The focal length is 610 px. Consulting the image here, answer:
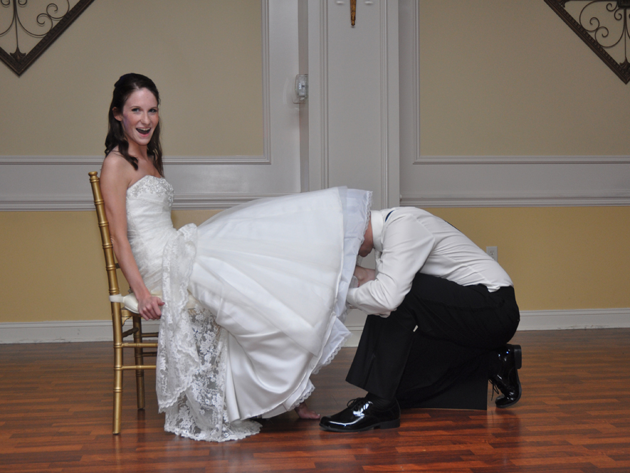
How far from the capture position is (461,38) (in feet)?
11.8

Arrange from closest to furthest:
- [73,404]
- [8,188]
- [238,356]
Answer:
[238,356], [73,404], [8,188]

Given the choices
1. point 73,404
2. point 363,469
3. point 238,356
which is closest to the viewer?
point 363,469

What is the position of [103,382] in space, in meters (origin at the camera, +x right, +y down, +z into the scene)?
(-0.90, 0.62, 2.60)

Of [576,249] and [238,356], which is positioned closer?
[238,356]

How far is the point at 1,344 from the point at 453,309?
8.71ft

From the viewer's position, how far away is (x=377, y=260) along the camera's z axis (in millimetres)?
1969

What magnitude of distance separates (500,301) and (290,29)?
7.41 ft

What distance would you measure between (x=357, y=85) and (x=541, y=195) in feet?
4.41

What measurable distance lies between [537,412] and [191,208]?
2210 mm

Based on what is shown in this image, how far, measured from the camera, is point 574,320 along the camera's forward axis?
12.0 feet

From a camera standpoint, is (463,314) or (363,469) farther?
(463,314)

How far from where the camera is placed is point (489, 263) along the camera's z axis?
2.06 meters

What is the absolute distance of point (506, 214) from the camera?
3.65m

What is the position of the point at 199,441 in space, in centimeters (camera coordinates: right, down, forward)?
(-36, 63, 188)

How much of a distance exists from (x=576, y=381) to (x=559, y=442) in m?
0.77

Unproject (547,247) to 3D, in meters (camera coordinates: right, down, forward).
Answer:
(1.42, 0.07, 3.66)

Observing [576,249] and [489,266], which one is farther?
[576,249]

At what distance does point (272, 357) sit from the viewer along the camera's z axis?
1838 millimetres

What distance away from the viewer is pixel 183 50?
3.51 m

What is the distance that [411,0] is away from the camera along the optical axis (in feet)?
11.6

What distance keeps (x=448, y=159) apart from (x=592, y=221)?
3.24ft

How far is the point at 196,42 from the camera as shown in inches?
138
